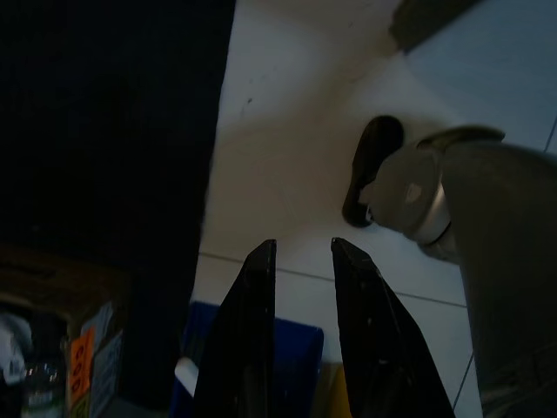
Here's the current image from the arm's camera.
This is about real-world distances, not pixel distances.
Euclidean the spot at pixel column 445, row 49–the spot at pixel column 291, row 266 ... 17.1 in.
viewer distance to the spot at pixel column 379, row 57 ... 22.1 in.
measured depth of the spot at pixel column 445, row 49 ... 21.7 in.
depth of the spot at pixel column 545, row 141 ... 22.5 in.
extra camera distance the spot at pixel column 291, row 266 compared to the spot at pixel column 338, row 261 ... 21.4 in.
